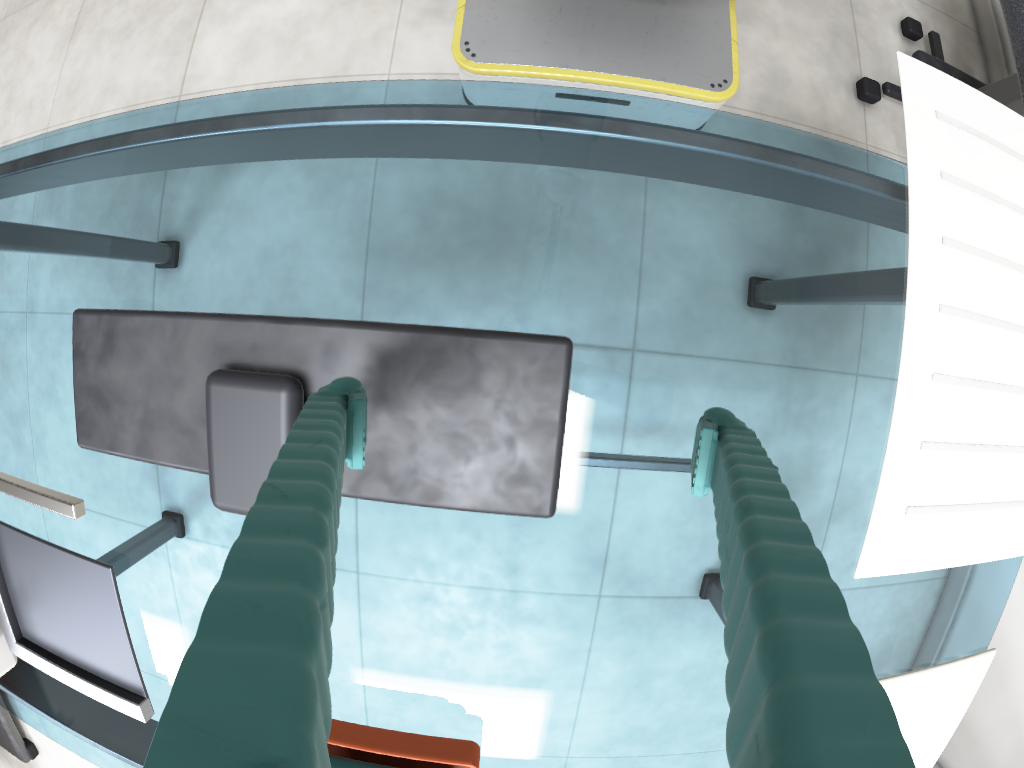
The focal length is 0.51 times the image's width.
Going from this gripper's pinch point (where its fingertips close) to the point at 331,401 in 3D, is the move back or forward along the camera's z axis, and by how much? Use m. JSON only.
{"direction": "back", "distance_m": 0.039}

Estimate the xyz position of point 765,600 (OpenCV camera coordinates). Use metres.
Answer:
(0.054, 0.046, 0.096)

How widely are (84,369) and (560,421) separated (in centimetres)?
41.4

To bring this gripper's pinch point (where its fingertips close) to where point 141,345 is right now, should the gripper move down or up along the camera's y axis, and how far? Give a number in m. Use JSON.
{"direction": "up", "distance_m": 0.059}

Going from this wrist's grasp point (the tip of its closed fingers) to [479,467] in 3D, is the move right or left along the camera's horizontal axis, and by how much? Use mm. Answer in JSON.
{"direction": "left", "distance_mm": 34}

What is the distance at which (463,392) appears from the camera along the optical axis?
349 millimetres

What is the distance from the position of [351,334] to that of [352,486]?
4.30 inches

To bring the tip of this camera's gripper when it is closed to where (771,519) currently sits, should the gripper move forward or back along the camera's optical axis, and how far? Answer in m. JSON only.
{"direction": "back", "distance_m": 0.163}

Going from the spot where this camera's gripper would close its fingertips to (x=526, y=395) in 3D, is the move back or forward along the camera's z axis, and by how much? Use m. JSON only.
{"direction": "forward", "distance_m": 0.047}

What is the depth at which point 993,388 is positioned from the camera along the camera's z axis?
346 mm

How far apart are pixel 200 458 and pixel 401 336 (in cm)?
19.6

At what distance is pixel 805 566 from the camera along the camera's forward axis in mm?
109

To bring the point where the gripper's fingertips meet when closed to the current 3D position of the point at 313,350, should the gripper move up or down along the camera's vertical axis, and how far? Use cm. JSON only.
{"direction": "up", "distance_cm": 5.1}

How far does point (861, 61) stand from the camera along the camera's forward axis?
99.0 cm

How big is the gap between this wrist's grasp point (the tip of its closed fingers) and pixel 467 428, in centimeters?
6.6

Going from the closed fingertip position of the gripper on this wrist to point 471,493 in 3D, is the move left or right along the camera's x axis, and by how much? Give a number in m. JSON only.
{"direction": "left", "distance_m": 0.040}

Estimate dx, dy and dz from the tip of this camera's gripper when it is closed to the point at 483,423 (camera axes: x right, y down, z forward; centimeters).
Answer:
(-3.1, -0.1, 5.0)

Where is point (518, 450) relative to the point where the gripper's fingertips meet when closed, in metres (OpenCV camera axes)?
(-0.007, 0.017, 0.052)

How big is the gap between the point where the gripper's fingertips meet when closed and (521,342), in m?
0.070

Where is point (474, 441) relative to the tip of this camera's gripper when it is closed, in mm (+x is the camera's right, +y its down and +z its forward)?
(-37, 11, 52)
